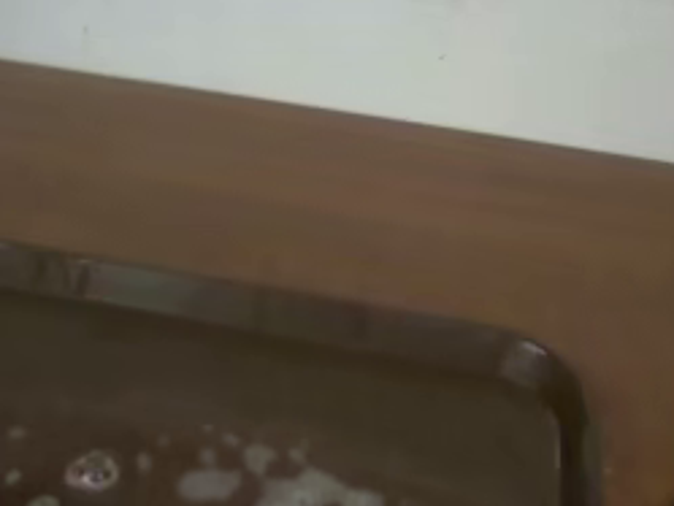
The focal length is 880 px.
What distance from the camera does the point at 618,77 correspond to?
584mm

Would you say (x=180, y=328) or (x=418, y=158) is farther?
(x=418, y=158)

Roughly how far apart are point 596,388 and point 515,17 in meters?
0.290

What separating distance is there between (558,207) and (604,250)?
0.167 feet

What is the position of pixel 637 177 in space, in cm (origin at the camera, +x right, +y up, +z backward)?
(20.5, 5.2, -58.4)

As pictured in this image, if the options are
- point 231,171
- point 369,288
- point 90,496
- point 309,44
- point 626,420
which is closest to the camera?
point 90,496

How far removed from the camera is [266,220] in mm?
502

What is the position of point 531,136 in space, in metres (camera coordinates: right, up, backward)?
(0.141, 0.084, -0.620)

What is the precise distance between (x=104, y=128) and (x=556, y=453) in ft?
1.244

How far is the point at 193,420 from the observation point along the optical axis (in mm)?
357

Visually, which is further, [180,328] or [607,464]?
[180,328]

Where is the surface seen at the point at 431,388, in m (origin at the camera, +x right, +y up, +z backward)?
(0.042, -0.059, -0.383)

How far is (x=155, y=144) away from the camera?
0.578 metres

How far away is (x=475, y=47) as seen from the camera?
597mm

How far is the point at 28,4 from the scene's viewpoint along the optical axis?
655mm

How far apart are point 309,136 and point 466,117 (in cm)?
11.4

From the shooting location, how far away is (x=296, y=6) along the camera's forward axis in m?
0.611

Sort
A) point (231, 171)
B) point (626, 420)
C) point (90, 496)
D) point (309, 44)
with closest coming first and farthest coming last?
1. point (90, 496)
2. point (626, 420)
3. point (231, 171)
4. point (309, 44)

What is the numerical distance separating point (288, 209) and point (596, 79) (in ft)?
0.784

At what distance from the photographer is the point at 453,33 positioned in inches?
23.46

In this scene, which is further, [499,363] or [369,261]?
[369,261]

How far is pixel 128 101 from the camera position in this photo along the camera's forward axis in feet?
2.093

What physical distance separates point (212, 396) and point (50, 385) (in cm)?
6.6
